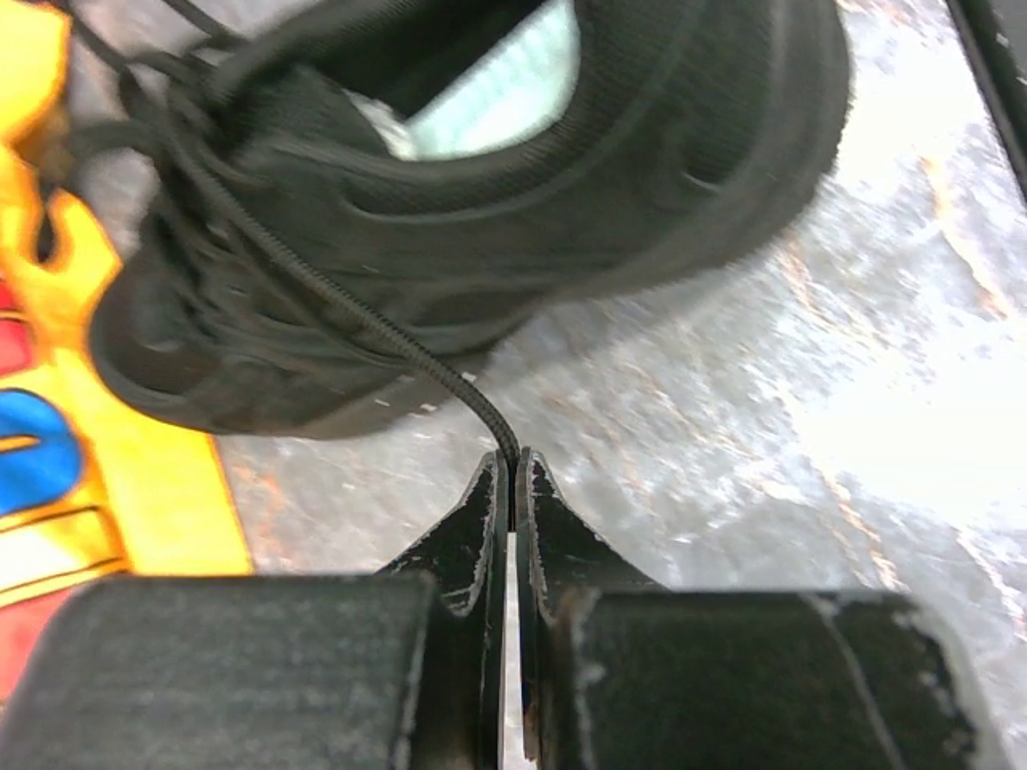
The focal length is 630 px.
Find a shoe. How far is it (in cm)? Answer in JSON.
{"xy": [315, 276], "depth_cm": 15.6}
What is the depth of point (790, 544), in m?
0.200
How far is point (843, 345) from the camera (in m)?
0.190
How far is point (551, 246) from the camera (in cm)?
14.9
